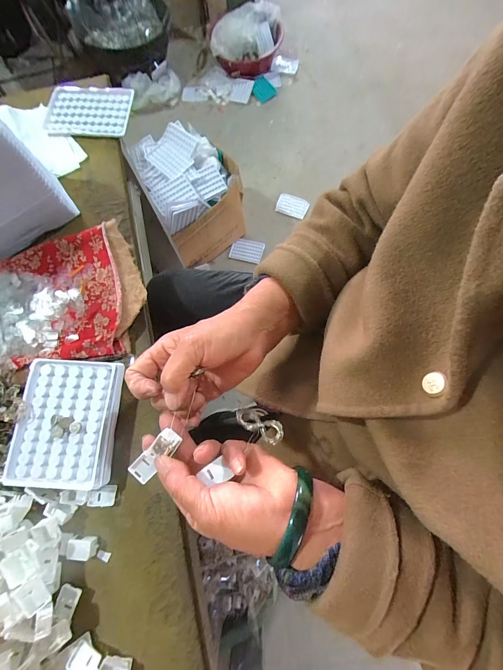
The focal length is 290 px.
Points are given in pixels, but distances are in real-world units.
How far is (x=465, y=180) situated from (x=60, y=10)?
194.3 cm

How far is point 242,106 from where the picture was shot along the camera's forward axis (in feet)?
4.300

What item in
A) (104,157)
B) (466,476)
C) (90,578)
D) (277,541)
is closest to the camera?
(466,476)

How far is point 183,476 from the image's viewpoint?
0.703 feet

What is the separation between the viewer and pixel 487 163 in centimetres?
15.3

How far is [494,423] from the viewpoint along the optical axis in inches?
6.07

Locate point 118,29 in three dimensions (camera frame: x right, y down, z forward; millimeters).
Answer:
(-569, -1311, 1220)

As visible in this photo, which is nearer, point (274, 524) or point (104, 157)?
point (274, 524)

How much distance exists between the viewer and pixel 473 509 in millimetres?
158

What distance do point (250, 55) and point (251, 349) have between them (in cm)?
163.3

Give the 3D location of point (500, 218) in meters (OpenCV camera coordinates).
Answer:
(0.101, -0.047, 0.116)

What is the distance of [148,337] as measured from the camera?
1.168 ft

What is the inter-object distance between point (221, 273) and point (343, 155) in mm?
1234

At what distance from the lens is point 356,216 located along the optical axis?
288mm

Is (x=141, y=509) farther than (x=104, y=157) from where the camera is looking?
No

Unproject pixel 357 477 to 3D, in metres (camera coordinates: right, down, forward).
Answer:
(0.085, 0.114, 0.228)

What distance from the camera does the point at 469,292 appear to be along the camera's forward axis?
0.421 feet

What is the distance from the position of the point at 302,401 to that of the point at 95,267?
0.306m

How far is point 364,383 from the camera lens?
202 mm

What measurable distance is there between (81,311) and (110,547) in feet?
0.859

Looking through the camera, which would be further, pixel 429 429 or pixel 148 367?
pixel 148 367

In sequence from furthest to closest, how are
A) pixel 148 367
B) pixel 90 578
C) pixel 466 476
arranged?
pixel 90 578, pixel 148 367, pixel 466 476
